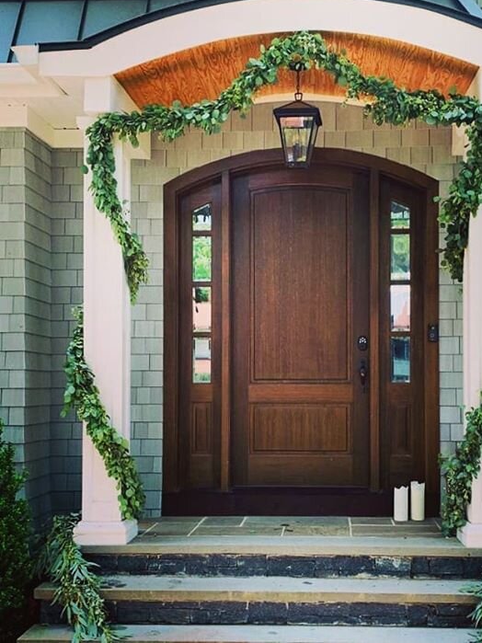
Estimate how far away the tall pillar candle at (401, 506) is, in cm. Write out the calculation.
Opposite edges: (401, 486), (401, 522)
Physical size ≈ 21.0 cm
Size in pixels = 522 - 486 = 36 px
Focal length ≈ 860 px
Depth = focal length · physical size / size in pixels = 860 · 21.0 / 36 = 501.7 cm
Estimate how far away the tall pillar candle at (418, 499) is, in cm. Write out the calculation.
Opposite edges: (417, 481), (417, 521)
Physical size ≈ 23.0 cm
Size in pixels = 521 - 481 = 40 px
Depth = focal length · physical size / size in pixels = 860 · 23.0 / 40 = 494.5 cm
